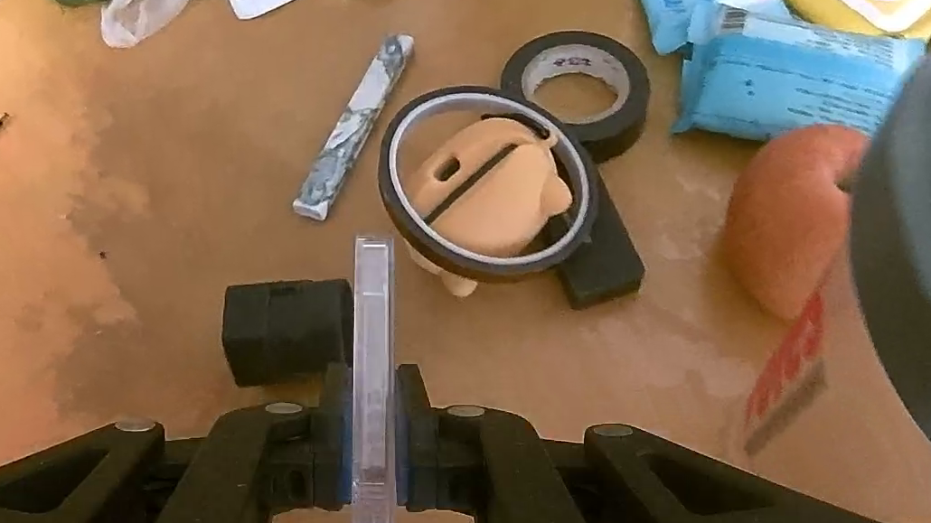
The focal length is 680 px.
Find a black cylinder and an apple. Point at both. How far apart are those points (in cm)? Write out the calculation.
Black cylinder: at (286, 332), depth ~ 24.7 cm
Apple: at (788, 215), depth ~ 20.9 cm
Gap in the image plane ~ 18.5 cm
Depth gap = 24.7 - 20.9 = 3.8 cm
Distance = sqrt(gap in the image plane**2 + depth gap**2) = sqrt(18.5**2 + 3.8**2) = 18.9 cm
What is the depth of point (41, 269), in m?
0.346
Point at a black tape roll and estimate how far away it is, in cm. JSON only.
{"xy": [576, 84], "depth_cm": 32.7}
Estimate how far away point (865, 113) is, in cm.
23.9
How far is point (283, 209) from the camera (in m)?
0.329
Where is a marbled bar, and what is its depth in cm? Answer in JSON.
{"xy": [359, 125], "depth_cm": 33.4}
